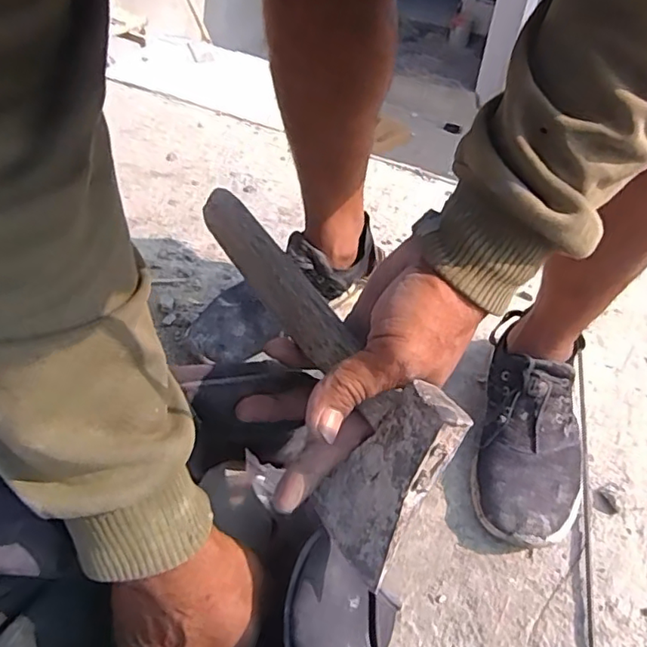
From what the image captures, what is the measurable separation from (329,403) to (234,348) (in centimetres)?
40.4

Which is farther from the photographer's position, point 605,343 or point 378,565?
point 605,343

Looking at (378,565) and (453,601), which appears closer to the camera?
(378,565)

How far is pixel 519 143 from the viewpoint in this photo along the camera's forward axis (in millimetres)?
286

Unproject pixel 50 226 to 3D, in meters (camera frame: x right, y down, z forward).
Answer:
(-0.102, -0.036, 0.224)

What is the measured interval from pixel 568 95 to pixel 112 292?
0.230 m

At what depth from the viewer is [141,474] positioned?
27.1 cm

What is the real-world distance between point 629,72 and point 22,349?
0.285 m

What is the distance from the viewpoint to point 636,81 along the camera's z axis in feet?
0.865

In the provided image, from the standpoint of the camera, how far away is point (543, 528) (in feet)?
1.816

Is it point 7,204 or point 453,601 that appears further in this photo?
point 453,601

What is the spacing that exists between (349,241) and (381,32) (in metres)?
0.242

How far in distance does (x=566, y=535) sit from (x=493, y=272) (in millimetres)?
409

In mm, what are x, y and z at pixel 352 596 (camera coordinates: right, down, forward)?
(18, 166, 339)

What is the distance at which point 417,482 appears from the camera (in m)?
0.289

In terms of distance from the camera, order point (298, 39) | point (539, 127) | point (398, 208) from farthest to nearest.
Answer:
point (398, 208), point (298, 39), point (539, 127)

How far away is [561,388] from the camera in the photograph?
2.025 feet

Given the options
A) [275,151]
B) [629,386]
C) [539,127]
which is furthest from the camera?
[275,151]

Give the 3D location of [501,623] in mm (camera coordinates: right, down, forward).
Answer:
(171, 288, 530)

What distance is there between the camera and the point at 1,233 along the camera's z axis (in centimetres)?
21.0

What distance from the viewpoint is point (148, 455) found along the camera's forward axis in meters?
0.268

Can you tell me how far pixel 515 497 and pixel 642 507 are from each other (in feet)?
0.527

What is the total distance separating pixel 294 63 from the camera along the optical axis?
55.9 cm
